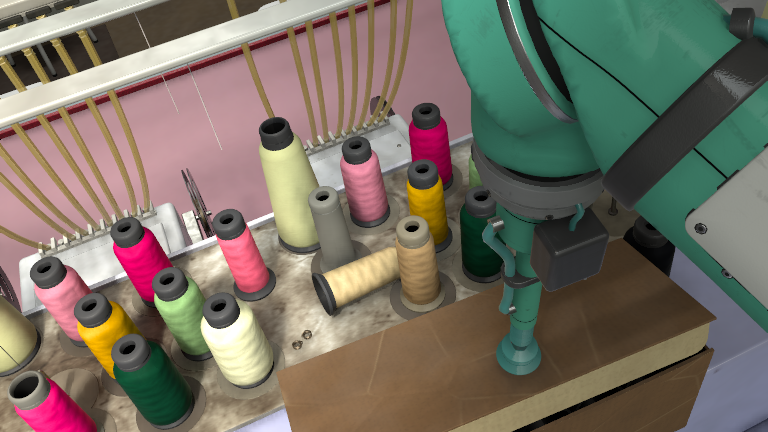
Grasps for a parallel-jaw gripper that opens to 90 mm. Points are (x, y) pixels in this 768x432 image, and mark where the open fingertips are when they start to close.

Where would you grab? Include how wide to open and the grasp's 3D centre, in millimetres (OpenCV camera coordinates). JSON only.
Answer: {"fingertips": [[195, 347], [265, 310]], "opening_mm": 72, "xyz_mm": [-144, 106, 661]}

